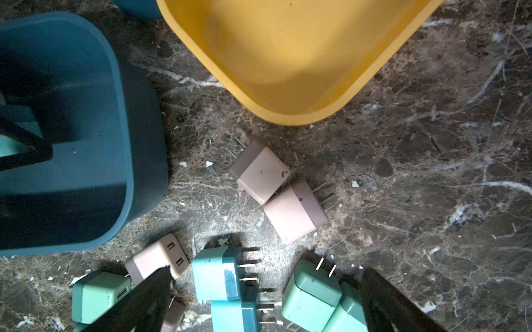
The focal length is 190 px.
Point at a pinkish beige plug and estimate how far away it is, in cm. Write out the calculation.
Location: (296, 215)
Opposite edges: (273, 225), (317, 199)
Span in pixels = sqrt((317 - 273)**2 + (225 - 199)**2) = 51 px
Actual span ~ 4.5 cm
Distance = focal length * actual span / span in pixels = 190 * 4.5 / 51 = 16.8 cm
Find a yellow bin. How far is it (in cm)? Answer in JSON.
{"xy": [294, 54], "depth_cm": 18.1}
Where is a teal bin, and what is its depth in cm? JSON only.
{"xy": [71, 198], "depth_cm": 21.1}
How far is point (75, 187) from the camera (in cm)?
21.0
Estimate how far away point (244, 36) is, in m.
0.184
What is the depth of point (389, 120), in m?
0.177
